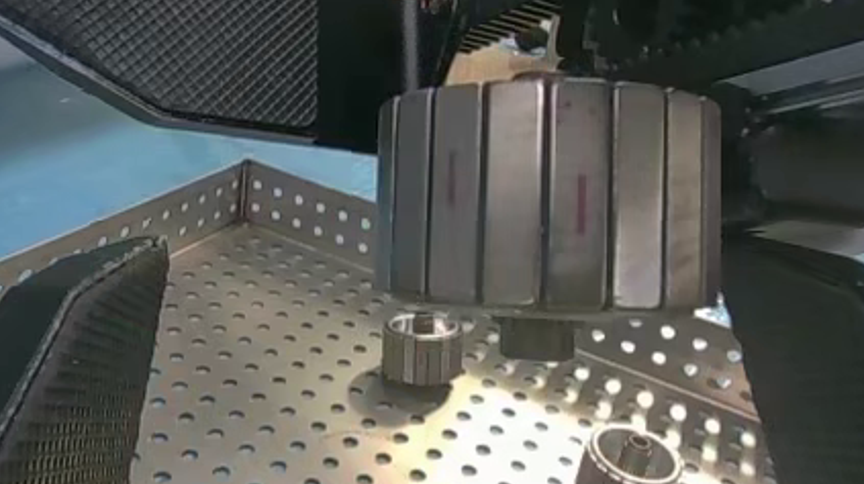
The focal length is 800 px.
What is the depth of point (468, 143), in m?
0.085
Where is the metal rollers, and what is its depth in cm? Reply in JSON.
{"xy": [417, 350], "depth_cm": 33.1}
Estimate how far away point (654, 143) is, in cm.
8.2
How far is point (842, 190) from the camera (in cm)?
9.5
